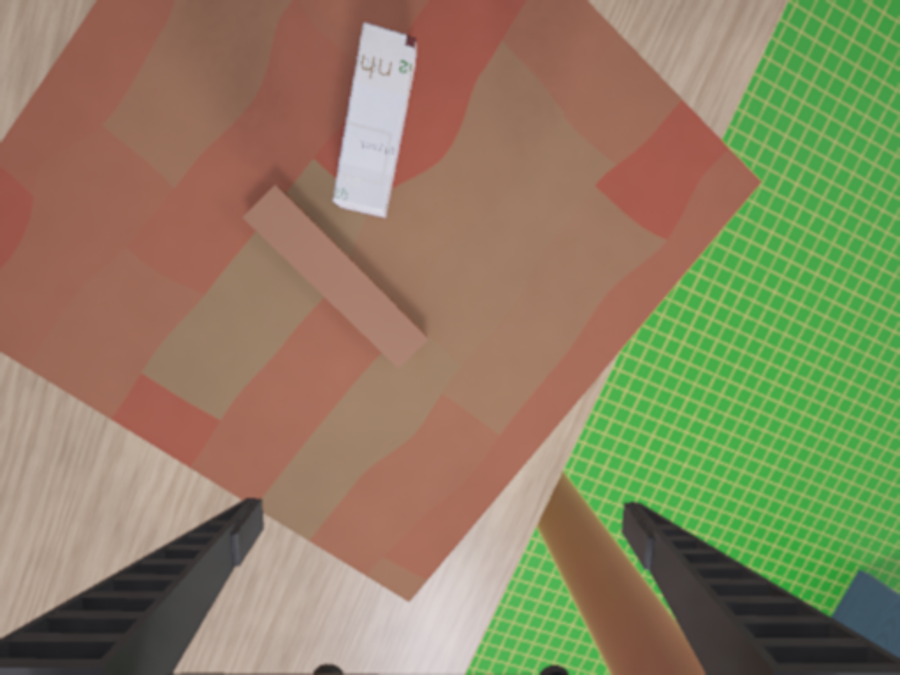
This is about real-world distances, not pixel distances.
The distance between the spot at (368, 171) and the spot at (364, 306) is 2.5 in.
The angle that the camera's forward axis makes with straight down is 12°.
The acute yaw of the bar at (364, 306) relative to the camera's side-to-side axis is 46°.
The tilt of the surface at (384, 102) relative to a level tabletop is 0°.
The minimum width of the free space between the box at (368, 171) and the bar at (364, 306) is 0.6 in.
